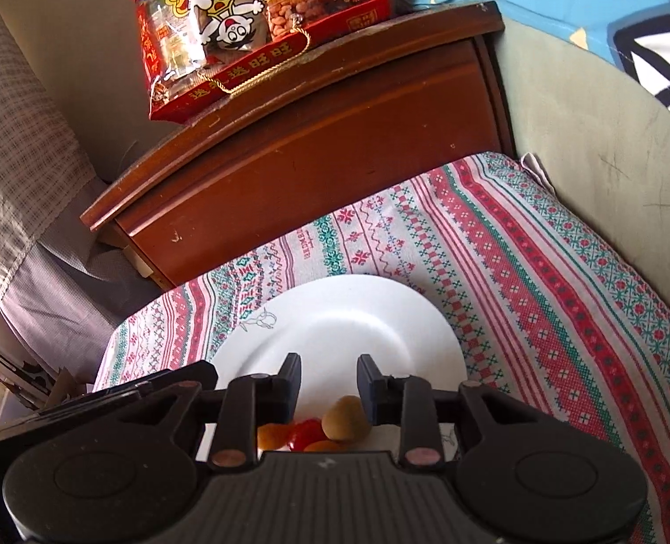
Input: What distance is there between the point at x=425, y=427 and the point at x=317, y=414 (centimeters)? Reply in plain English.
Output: From the point at x=425, y=427 to the point at x=317, y=414 it is 14.9 cm.
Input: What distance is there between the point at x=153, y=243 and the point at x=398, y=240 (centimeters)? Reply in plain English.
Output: From the point at x=153, y=243 to the point at x=398, y=240 it is 28.7 cm.
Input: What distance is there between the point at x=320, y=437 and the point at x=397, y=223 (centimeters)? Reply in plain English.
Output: From the point at x=320, y=437 to the point at x=397, y=223 it is 19.9 cm.
